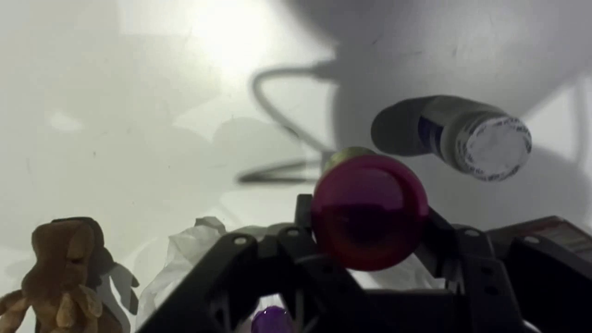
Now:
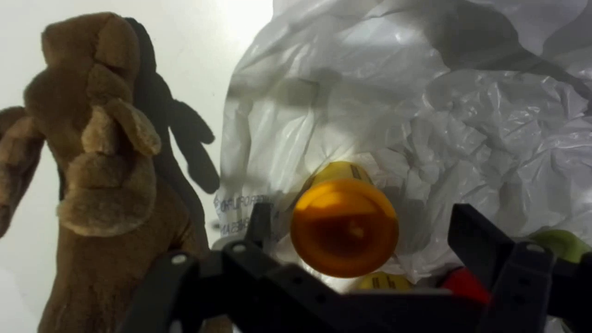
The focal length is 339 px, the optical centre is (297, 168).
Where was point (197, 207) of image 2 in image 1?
[126, 323]
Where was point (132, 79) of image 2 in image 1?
[87, 260]
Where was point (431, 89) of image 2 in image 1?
hidden
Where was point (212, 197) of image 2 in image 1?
[135, 316]
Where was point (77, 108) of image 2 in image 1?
[54, 295]
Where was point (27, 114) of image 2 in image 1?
[23, 296]
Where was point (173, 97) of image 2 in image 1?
[113, 260]
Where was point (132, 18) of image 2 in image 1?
[89, 218]
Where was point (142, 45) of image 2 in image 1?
[96, 232]
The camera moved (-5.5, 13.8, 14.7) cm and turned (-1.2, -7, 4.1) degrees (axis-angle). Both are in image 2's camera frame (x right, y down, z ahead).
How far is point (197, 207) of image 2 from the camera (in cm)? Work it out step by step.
Same point in image 1: (126, 323)
Lens distortion: small
With the camera's turn undone = (126, 323) rotated by (1.2, 7, -4.1) degrees = (187, 317)
Parallax in y = 317 - 207 = 110 px
Pixels from centre = 317 - 168 = 149 px
Depth = (focal length * move down - pixels from centre * move ahead) / parallax = (339 * 13.8 - 149 * 14.7) / 110 = (4678.2 - 2190.3) / 110 = 2487.9 / 110 = 22.6 cm
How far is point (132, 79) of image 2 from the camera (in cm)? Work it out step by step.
Same point in image 1: (87, 260)
Lens distortion: small
With the camera's turn undone = (87, 260) rotated by (1.2, 7, -4.1) degrees = (148, 259)
Parallax in y = 259 - 79 = 180 px
Pixels from centre = 259 - 168 = 91 px
Depth = (focal length * move down - pixels from centre * move ahead) / parallax = (339 * 13.8 - 91 * 14.7) / 180 = (4678.2 - 1337.7) / 180 = 3340.5 / 180 = 18.6 cm
